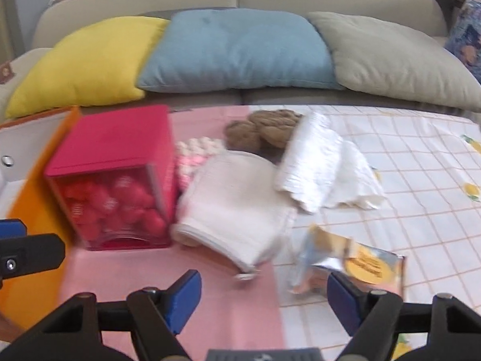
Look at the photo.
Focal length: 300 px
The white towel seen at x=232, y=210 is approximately 0.13 m in width.
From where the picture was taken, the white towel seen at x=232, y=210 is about 0.33 m away.
